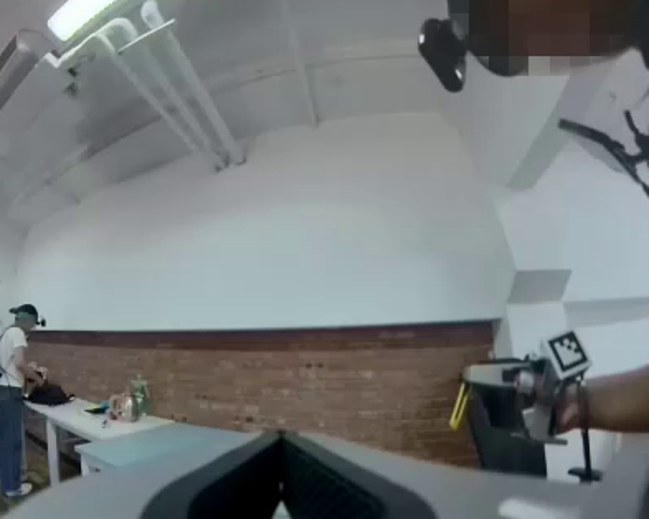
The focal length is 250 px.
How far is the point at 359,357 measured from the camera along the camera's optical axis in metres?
1.397

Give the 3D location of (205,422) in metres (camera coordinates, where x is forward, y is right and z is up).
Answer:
(1.279, -0.753, -1.050)

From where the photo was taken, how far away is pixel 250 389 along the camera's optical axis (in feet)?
4.460

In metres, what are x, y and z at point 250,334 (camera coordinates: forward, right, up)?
(1.504, -0.471, -0.477)

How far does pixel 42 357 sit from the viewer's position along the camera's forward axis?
1.573 meters

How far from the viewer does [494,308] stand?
4.288 ft

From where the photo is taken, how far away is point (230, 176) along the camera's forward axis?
6.192ft

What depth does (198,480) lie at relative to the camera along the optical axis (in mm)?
48

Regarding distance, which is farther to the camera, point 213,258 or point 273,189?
point 273,189

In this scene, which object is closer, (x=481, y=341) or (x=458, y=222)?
(x=481, y=341)

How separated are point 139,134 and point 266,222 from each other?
148.0 cm

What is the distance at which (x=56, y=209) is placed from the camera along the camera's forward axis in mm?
2164

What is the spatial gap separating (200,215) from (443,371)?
194.6 cm

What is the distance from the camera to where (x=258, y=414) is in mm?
1293

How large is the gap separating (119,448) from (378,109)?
9.095 feet

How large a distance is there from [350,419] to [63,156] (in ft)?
11.429

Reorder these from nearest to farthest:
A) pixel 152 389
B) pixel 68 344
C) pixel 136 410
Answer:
pixel 136 410
pixel 152 389
pixel 68 344

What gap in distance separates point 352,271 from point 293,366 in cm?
66.4

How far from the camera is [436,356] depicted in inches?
53.71

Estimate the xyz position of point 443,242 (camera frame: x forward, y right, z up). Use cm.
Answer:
(148.5, 70.3, 11.7)

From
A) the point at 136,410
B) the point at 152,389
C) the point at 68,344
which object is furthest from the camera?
the point at 68,344

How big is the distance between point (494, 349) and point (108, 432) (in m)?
2.286

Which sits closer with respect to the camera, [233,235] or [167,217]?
[233,235]
